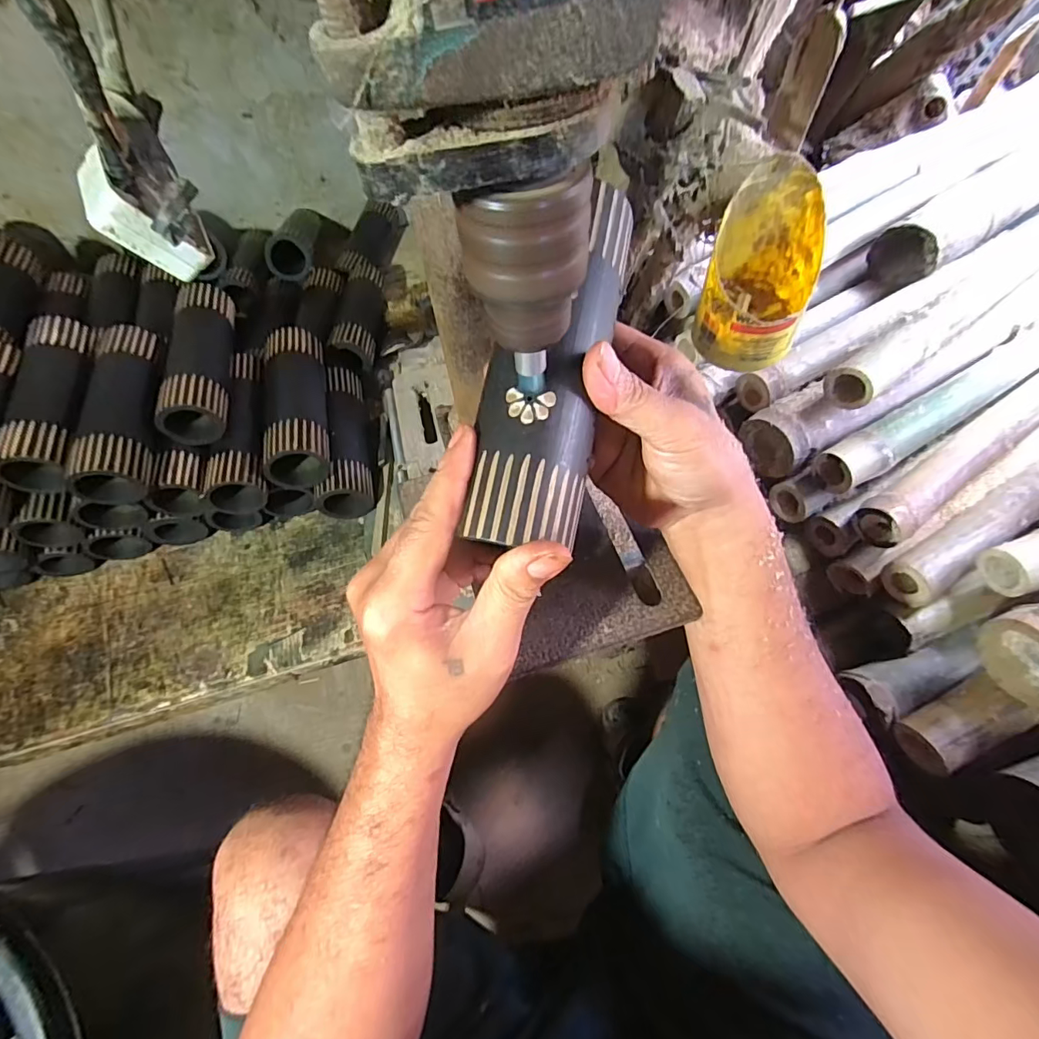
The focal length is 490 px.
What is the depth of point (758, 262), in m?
0.388
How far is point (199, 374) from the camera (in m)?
0.466
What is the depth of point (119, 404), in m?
0.433
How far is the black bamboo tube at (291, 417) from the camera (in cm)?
51.9
